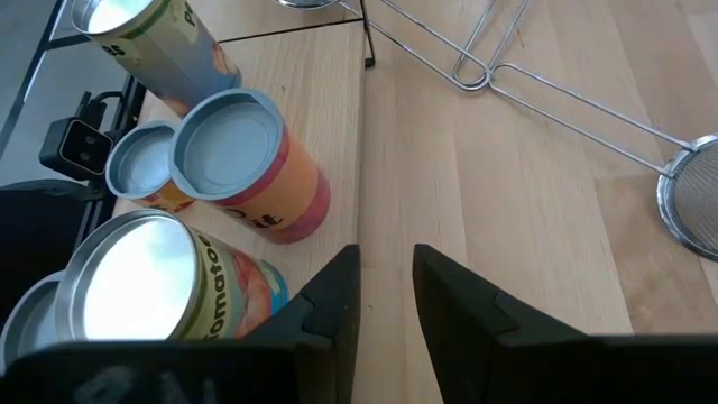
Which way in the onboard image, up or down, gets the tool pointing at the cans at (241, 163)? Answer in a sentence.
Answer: The answer is up.
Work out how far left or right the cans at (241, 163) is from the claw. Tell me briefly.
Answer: Around 2.7 inches to the left.
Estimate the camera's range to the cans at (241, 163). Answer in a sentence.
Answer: That's 7.1 inches.
